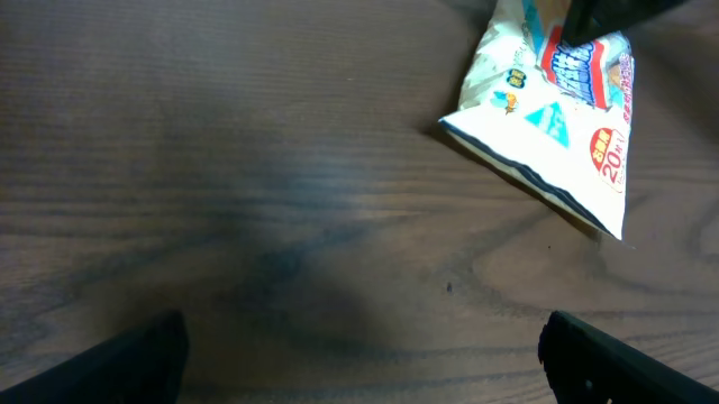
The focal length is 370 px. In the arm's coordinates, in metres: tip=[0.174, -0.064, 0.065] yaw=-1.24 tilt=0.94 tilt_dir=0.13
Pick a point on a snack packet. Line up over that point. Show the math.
Snack packet: pixel (560, 147)
Spot straight below the gripper: (311, 351)
Gap right in the image ≈ 0.133 m
Gap up in the image ≈ 0.113 m
Image right, in the arm's axes = (cos(yaw), sin(yaw)) = (cos(-1.24), sin(-1.24)) = (0.325, -0.946)
Image up, in the arm's axes = (-sin(yaw), cos(yaw)) = (0.946, 0.325)
Move = gap right × image right + gap up × image up = 0.133 × (0.325, -0.946) + 0.113 × (0.946, 0.325) = (0.150, -0.089) m
New position = tip + move = (0.174, -0.064) + (0.150, -0.089) = (0.324, -0.153) m
Length of the move = √(0.150² + (-0.089)²) = 0.174 m
Lined up already (within 0.02 m)? 0.174 ≥ 0.02, so no
